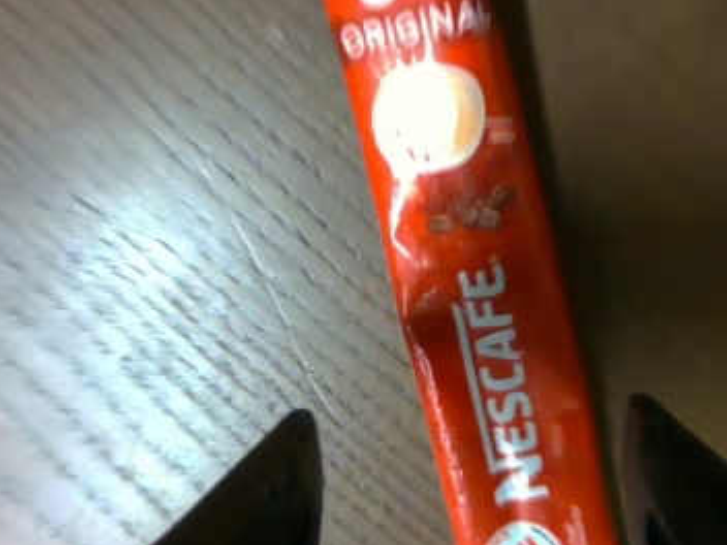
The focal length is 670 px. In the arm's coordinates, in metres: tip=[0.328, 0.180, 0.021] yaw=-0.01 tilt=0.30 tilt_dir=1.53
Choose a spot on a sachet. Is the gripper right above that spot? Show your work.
Sachet: at (453, 261)
Spot straight below the gripper: (455, 426)
Gap right in the picture ≈ 0.000 m
Gap up in the picture ≈ 0.026 m
Picture right, in the arm's axes = (cos(yaw), sin(yaw)) = (cos(-0.01), sin(-0.01)) = (1.000, -0.010)
Picture up, in the arm's axes = (-sin(yaw), cos(yaw)) = (0.010, 1.000)
Move = gap right · picture right + gap up · picture up = 0.000 · (1.000, -0.010) + 0.026 · (0.010, 1.000) = (0.000, 0.026) m
Target = tip + move = (0.328, 0.180) + (0.000, 0.026) = (0.328, 0.206) m
Distance to move = √(0.000² + 0.026²) = 0.026 m
Lined up (within 0.02 m)? 0.026 ≥ 0.02, so no
